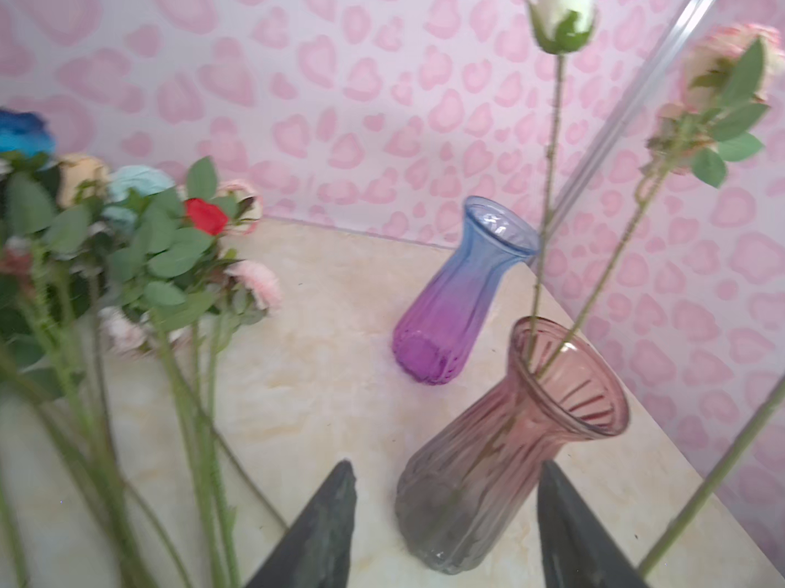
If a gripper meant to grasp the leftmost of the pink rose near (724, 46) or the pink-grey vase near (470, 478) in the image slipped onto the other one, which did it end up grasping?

the pink rose

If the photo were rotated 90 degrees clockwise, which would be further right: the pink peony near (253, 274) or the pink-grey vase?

the pink peony

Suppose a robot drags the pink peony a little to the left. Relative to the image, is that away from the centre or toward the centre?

away from the centre

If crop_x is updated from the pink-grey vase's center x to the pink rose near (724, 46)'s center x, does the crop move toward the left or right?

right

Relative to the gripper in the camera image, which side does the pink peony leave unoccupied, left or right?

right

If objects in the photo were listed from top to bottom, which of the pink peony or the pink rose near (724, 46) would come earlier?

the pink rose

